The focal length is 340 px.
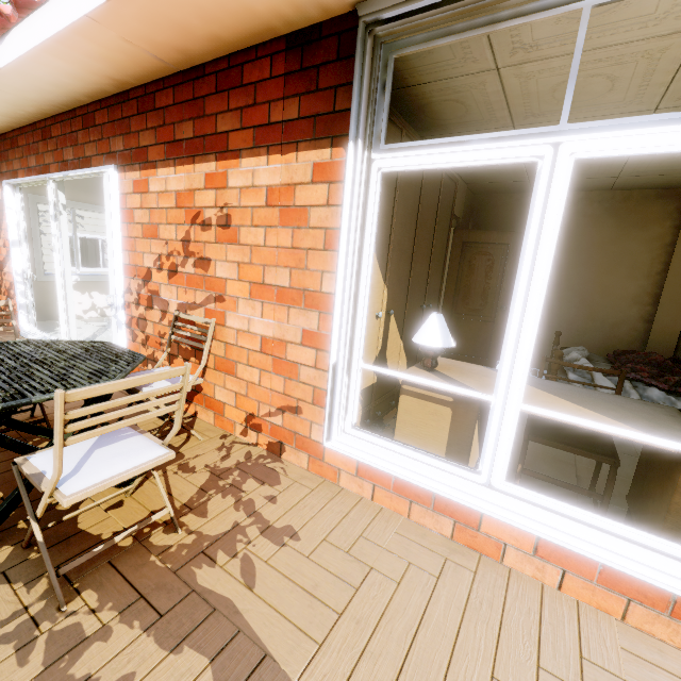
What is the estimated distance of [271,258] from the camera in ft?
7.52

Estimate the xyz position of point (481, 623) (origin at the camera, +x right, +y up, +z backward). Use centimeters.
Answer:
(60, -120, -144)

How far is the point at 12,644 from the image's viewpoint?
122cm

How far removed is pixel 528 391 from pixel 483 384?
25 cm

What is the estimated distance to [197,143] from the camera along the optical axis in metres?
2.52

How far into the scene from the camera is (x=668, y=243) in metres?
4.68

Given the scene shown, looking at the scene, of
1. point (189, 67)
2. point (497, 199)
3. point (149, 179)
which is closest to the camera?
point (189, 67)

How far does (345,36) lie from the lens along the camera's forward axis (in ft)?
5.92

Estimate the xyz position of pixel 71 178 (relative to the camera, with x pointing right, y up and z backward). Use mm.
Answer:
(-2887, 1743, -3658)

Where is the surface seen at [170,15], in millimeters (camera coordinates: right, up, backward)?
(-954, 1827, -1914)

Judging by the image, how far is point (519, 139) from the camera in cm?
149

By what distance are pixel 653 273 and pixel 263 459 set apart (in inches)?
228

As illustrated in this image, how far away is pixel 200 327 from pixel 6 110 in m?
3.41

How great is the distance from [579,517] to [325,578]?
1207mm

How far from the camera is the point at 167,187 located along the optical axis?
2.78 meters

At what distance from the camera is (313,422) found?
7.54ft

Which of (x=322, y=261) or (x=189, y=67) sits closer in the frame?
(x=322, y=261)

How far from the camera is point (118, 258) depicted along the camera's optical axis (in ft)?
10.8

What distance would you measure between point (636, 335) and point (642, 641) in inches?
193

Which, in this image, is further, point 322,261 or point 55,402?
point 322,261

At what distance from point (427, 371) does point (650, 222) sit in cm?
491

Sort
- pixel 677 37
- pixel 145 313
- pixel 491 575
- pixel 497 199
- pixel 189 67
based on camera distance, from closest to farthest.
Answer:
1. pixel 491 575
2. pixel 677 37
3. pixel 189 67
4. pixel 145 313
5. pixel 497 199

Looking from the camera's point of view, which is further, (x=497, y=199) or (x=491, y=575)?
(x=497, y=199)
